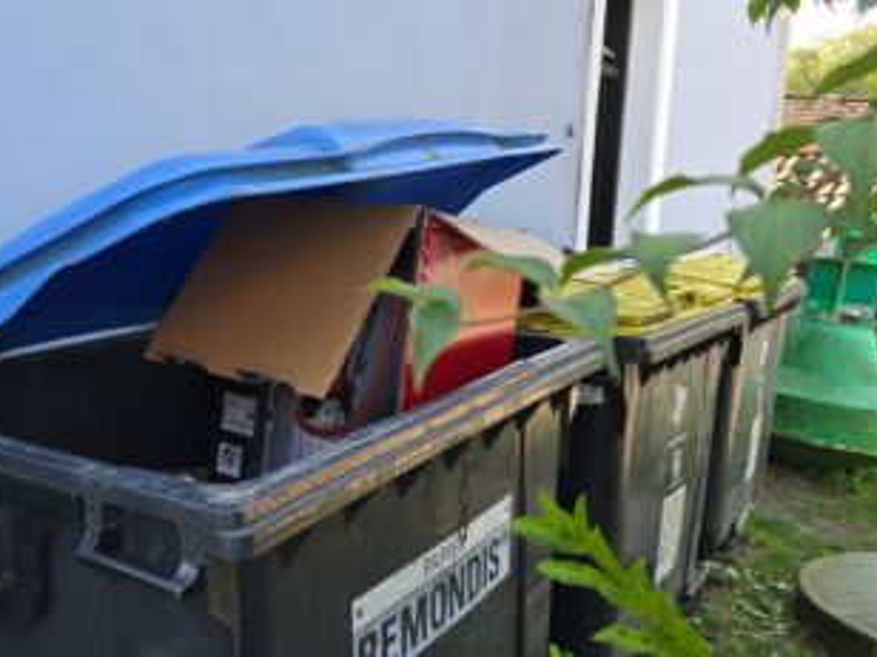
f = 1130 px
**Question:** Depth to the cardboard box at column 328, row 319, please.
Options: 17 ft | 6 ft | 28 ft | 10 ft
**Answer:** 6 ft

